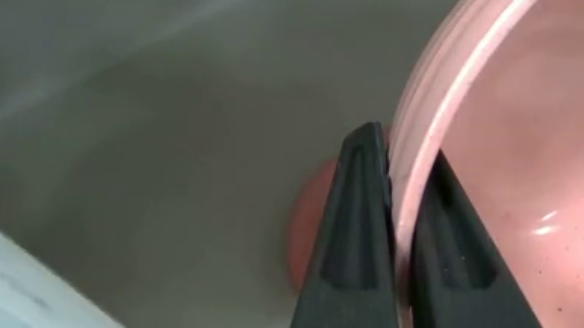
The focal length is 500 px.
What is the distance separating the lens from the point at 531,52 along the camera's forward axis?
136mm

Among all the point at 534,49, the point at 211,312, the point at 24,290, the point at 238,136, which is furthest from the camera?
the point at 238,136

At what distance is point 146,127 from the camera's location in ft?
1.557

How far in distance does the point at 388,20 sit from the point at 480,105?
37.4 centimetres

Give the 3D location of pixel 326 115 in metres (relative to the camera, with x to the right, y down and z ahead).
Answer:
(0.031, -0.041, 0.425)

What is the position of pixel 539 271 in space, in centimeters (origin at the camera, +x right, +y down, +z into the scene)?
(8.4, 3.7, 16.0)

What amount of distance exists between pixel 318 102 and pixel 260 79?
0.237 feet

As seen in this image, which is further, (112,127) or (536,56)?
(112,127)

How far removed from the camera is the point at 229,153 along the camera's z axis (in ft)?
1.407

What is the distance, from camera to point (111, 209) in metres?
0.420

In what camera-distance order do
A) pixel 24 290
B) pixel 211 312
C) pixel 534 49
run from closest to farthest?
1. pixel 24 290
2. pixel 534 49
3. pixel 211 312

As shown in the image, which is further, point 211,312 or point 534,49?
point 211,312

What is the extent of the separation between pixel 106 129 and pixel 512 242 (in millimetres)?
405

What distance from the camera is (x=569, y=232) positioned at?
0.530 feet

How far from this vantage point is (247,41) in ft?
1.733

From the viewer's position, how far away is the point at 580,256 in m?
0.161

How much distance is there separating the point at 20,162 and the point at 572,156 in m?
0.462

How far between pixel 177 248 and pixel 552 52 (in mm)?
306

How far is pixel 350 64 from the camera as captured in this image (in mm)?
462

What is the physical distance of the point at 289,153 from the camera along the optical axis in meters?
0.411

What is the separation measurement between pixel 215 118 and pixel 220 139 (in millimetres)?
28

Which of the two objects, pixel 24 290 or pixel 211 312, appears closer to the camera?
pixel 24 290

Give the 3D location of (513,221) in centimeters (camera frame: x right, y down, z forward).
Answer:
(7.5, 2.0, 16.0)
